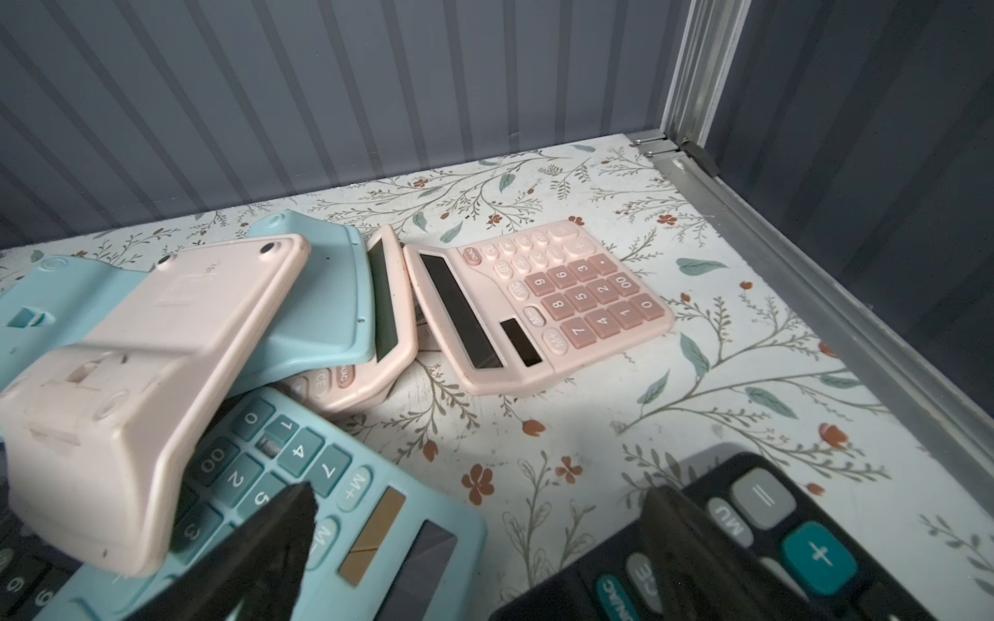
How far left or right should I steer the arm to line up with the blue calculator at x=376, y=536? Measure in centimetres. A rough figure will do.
Something like 4 cm left.
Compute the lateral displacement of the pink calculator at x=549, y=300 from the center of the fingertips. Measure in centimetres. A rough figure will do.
4 cm right to line up with the pink calculator at x=549, y=300.
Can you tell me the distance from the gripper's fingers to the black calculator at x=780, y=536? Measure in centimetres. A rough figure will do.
I'd put it at 13 cm.
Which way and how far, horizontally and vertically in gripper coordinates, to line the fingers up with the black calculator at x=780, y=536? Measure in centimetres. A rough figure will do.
The alignment correction needed for the black calculator at x=780, y=536 in the tool frame is 12 cm right and 5 cm down.
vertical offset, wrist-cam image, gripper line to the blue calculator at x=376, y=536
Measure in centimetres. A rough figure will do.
Just 6 cm down.
